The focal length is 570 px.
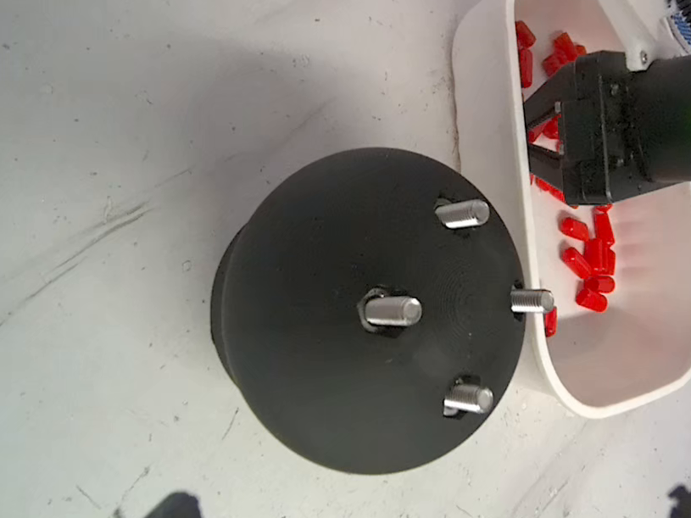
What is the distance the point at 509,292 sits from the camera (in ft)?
0.65

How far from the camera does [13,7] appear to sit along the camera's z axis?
239 millimetres

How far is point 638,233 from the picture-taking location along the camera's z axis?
1.244 feet

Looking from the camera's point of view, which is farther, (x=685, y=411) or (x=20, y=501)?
(x=685, y=411)

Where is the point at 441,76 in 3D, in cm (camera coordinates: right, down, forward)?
(5.9, -10.4, 33.3)

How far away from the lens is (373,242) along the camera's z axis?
0.600 feet

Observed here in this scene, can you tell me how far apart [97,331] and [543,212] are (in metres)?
0.26

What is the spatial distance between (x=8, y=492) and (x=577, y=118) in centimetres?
26.3

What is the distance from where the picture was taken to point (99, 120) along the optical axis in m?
0.25

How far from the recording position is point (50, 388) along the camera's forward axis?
0.792ft

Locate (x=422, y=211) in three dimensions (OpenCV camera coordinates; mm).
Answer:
(27, -15, 188)

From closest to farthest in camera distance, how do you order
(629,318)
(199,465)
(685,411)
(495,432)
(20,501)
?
(20,501)
(199,465)
(495,432)
(629,318)
(685,411)

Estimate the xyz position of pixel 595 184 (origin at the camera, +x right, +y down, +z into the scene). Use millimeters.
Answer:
(115, -32, 246)

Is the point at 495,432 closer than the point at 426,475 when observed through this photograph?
No

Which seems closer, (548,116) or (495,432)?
(548,116)

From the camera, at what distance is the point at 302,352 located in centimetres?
18.7

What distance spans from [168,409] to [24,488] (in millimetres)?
51

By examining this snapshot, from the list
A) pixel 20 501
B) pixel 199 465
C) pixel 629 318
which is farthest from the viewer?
pixel 629 318

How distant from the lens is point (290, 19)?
0.29m

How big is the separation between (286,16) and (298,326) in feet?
0.56

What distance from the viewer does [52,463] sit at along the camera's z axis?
0.24 meters

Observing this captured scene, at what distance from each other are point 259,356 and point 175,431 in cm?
8.3

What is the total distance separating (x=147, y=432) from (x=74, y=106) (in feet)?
0.41
